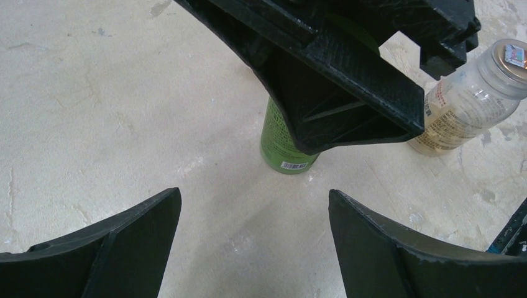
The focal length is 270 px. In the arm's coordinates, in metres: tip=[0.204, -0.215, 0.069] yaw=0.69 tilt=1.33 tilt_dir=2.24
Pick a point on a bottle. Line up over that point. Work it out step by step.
Bottle: pixel (475, 97)
Where the gripper would land: (249, 220)
Offset right in the picture ≈ 0.150 m
Offset up in the picture ≈ 0.070 m
Picture right, in the arm's axes = (cos(yaw), sin(yaw)) = (cos(0.69), sin(0.69)) = (0.771, 0.637)
Picture up, in the arm's axes = (-sin(yaw), cos(yaw)) = (-0.637, 0.771)
Move = offset right × picture right + offset up × picture up = 0.150 × (0.771, 0.637) + 0.070 × (-0.637, 0.771) = (0.071, 0.150) m
New position = tip + move = (0.204, -0.215) + (0.071, 0.150) = (0.275, -0.065) m
Distance to move = √(0.071² + 0.150²) = 0.166 m
Lined up before moving (within 0.02 m)? 0.166 ≥ 0.02, so no
